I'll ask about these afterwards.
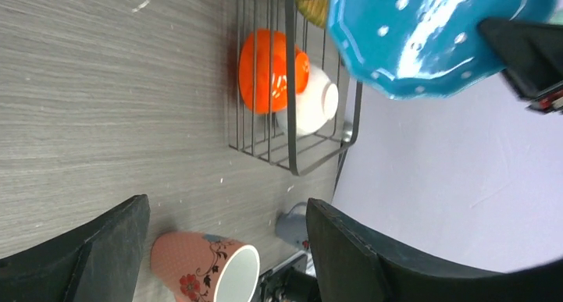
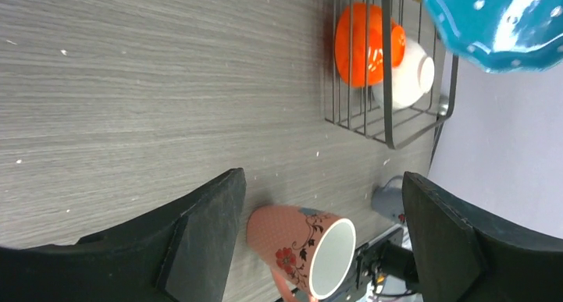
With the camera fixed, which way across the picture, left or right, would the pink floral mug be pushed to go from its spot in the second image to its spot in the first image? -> left
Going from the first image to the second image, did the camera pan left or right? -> left
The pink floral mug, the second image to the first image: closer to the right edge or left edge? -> left edge
